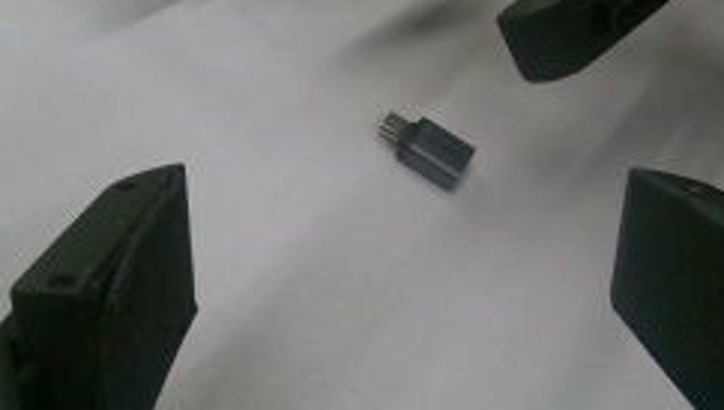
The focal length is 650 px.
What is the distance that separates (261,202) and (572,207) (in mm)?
91

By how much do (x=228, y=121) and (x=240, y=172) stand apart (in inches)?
0.65

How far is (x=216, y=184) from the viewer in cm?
16.0

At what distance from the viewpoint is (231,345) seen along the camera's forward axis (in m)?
0.139

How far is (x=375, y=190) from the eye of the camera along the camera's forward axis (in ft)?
0.568

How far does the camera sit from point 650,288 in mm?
83

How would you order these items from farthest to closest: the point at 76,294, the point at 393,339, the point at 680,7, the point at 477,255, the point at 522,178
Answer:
the point at 680,7, the point at 522,178, the point at 477,255, the point at 393,339, the point at 76,294

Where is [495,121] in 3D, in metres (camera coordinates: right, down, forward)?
(0.041, -0.026, 0.202)

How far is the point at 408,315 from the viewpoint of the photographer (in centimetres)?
15.6

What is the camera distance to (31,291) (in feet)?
0.213

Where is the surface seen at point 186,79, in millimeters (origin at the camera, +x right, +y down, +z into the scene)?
(-48, -34, 175)

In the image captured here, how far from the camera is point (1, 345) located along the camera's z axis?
2.55 inches

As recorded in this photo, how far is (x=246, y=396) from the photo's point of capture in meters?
0.134

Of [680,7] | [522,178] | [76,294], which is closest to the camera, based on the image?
[76,294]

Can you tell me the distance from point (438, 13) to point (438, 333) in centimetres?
11.9

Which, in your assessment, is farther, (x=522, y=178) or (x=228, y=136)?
(x=522, y=178)

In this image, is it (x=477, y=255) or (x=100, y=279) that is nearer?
(x=100, y=279)

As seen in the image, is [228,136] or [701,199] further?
[228,136]

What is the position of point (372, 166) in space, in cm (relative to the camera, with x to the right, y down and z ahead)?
(0.3, -1.1, 17.8)

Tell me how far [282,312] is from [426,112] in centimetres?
8.0

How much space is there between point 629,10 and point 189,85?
0.110 meters

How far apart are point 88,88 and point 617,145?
162mm

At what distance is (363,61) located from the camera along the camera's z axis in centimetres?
20.0
